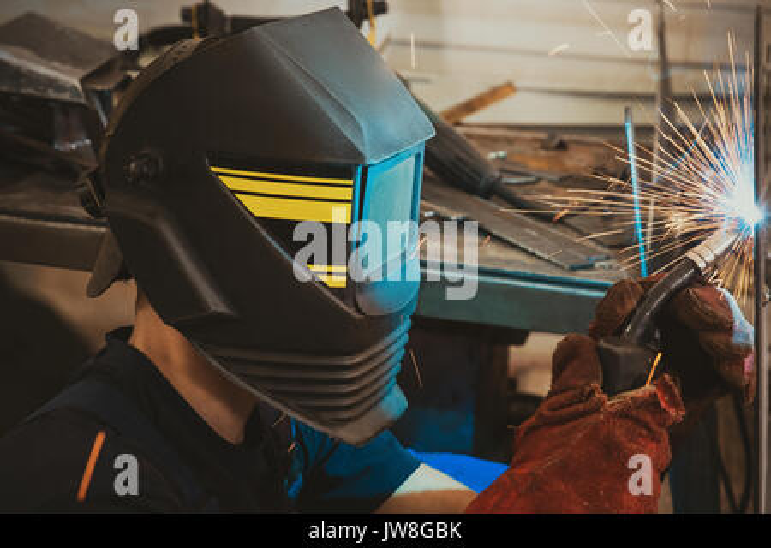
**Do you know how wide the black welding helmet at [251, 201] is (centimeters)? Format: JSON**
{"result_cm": 26.9}

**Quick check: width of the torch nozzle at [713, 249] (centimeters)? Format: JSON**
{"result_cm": 1.9}

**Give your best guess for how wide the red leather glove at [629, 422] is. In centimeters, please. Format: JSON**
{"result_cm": 12.9}

